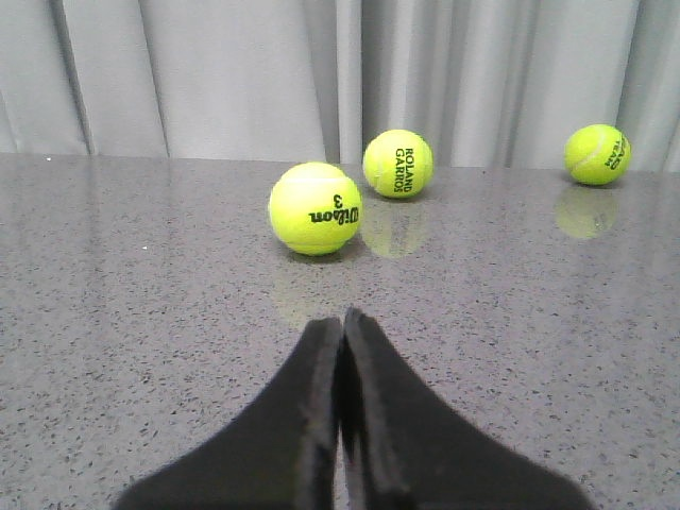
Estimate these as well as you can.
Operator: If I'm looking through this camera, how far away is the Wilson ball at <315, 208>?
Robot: 13.8 inches
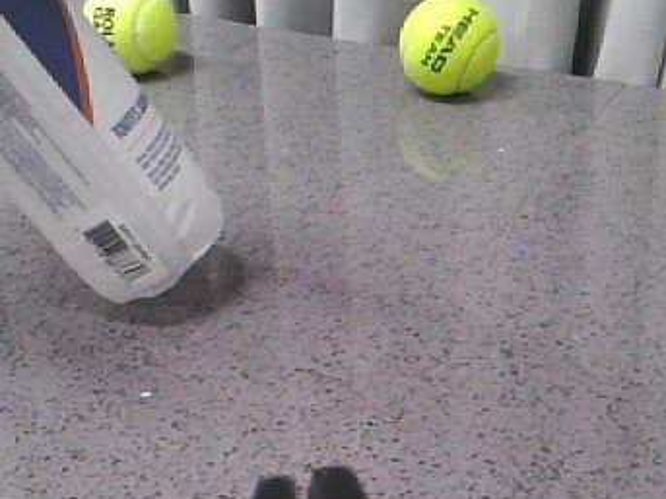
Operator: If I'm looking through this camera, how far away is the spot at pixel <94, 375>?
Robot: 15.8 inches
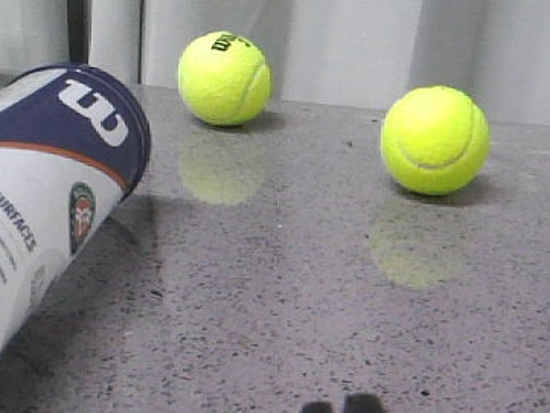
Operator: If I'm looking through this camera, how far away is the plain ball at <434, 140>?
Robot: 17.0 inches
